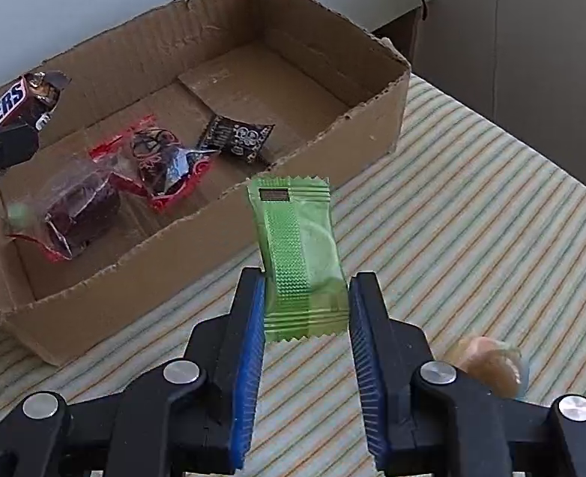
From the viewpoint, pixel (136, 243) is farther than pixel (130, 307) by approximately 3.7 cm.
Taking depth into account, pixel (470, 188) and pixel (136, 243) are 20.2 cm apart.
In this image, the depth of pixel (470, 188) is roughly 27.0 cm.
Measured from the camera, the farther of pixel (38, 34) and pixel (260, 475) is pixel (38, 34).
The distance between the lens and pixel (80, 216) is 22.7 cm.
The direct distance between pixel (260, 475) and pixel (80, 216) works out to 15.7 cm.
